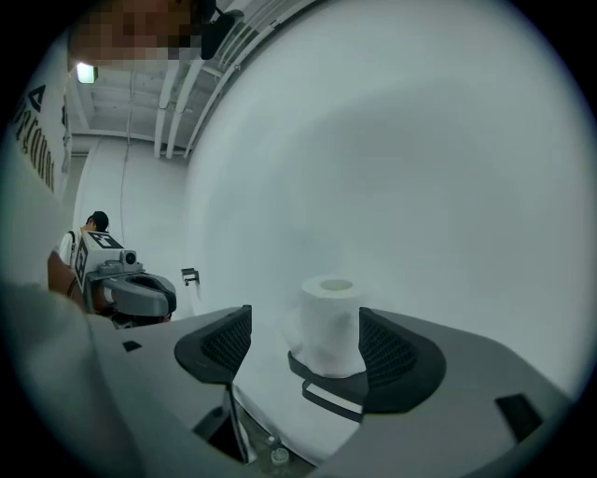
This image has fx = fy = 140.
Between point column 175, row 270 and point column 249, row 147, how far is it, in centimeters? About 181.3 cm.
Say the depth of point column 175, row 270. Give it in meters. About 1.384 m.
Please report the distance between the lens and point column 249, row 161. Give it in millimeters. About 400 mm.
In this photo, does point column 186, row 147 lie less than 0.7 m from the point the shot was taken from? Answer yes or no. No.
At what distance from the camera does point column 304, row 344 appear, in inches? About 9.4 in.
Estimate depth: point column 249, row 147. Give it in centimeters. About 40.7 cm.
